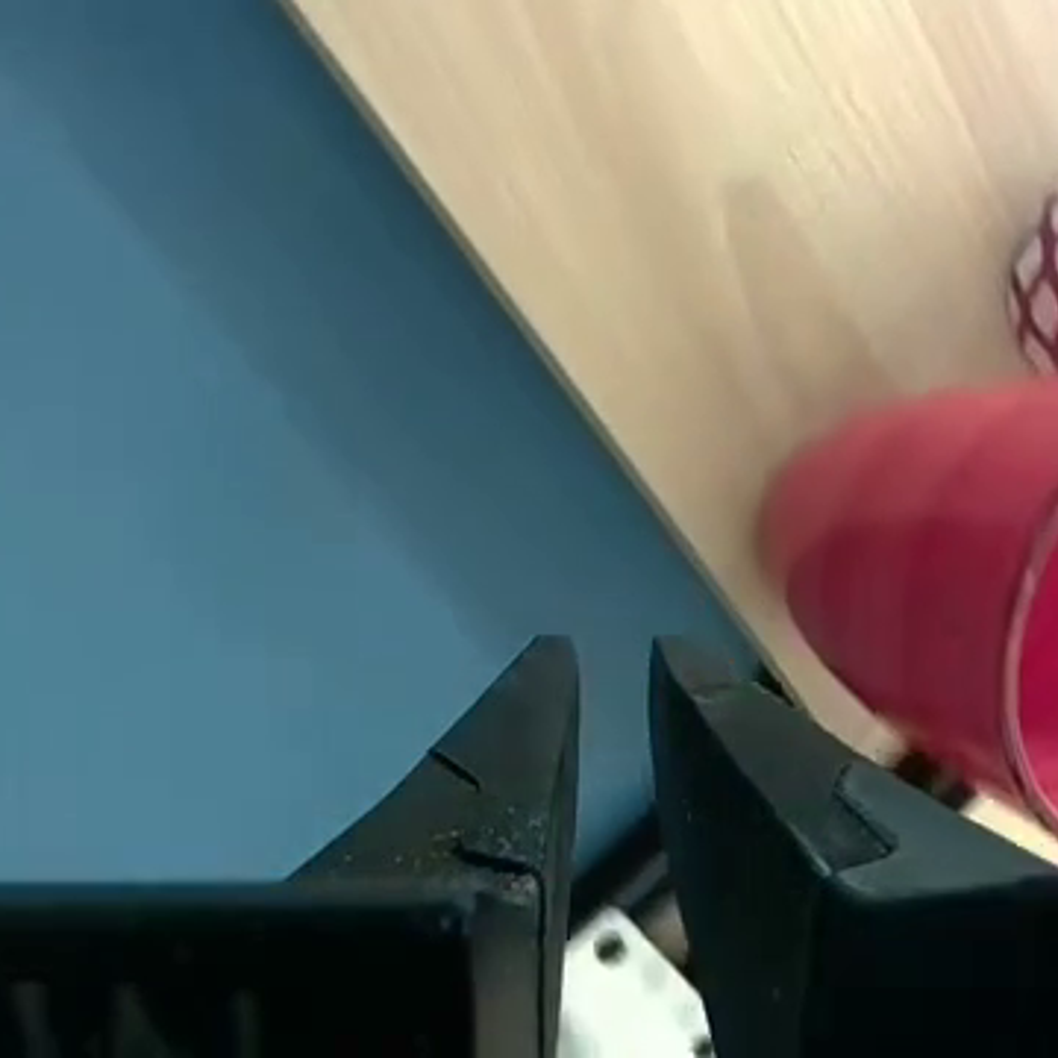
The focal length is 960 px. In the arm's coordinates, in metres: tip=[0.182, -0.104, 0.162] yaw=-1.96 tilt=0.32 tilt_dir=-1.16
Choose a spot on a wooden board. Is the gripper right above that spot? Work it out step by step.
Wooden board: at (739, 180)
Spot straight below the gripper: (446, 515)
Offset right in the picture: about 0.068 m
Offset up in the picture: about 0.088 m
Picture right, in the arm's axes = (cos(yaw), sin(yaw)) = (cos(-1.96), sin(-1.96)) = (-0.379, -0.925)
Picture up, in the arm's axes = (-sin(yaw), cos(yaw)) = (0.925, -0.379)
Move = offset right * picture right + offset up * picture up = 0.068 * (-0.379, -0.925) + 0.088 * (0.925, -0.379) = (0.056, -0.096) m
Goal = tip + move = (0.182, -0.104) + (0.056, -0.096) = (0.238, -0.200) m
Distance to move = sqrt(0.056^2 + (-0.096)^2) = 0.111 m
Lined up (within 0.02 m)? 0.111 >= 0.02, so no
